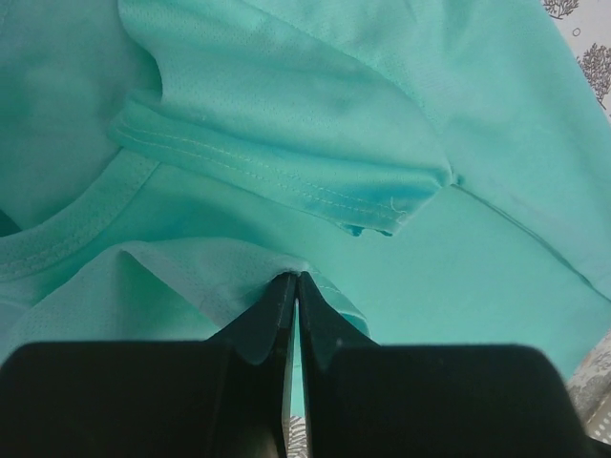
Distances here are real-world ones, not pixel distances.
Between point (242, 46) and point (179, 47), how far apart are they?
0.033m

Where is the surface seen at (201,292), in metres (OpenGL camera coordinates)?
(-0.034, -0.021, -0.133)

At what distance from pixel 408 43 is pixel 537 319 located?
30.3cm

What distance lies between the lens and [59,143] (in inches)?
5.70

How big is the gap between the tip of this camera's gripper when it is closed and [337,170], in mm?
61

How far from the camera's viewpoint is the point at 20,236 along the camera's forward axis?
14.6 centimetres

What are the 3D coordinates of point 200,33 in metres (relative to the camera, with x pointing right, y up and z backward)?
(-0.036, 0.073, -0.137)

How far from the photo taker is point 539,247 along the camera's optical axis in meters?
0.303

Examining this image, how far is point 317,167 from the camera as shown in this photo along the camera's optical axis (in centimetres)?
17.7

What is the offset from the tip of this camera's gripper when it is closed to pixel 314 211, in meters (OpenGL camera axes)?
(0.009, 0.028, -0.035)

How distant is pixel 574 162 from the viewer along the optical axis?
268 millimetres

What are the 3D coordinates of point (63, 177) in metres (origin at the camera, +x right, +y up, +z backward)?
(-0.095, 0.022, -0.150)

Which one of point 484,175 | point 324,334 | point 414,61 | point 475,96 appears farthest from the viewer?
point 484,175

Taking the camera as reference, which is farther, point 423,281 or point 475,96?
point 423,281

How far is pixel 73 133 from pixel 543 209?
0.303 meters

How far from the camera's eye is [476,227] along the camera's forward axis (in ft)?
0.856

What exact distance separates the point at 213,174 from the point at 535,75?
19.7 centimetres

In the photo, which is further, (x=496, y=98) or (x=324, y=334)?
(x=496, y=98)

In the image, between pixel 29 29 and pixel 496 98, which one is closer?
pixel 29 29

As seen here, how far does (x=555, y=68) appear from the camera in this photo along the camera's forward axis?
8.65 inches

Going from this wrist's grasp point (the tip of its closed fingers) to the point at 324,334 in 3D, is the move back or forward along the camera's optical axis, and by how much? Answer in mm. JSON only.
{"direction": "back", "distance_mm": 67}

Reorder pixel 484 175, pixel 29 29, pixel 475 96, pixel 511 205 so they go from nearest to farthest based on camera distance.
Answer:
pixel 29 29 < pixel 475 96 < pixel 484 175 < pixel 511 205

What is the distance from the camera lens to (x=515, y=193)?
0.256 m

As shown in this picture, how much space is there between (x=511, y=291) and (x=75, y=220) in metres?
0.320

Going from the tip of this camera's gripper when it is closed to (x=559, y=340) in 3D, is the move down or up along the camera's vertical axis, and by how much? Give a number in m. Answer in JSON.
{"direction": "down", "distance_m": 0.095}

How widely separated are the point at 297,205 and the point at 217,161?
45mm

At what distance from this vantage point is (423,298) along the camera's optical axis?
271 mm
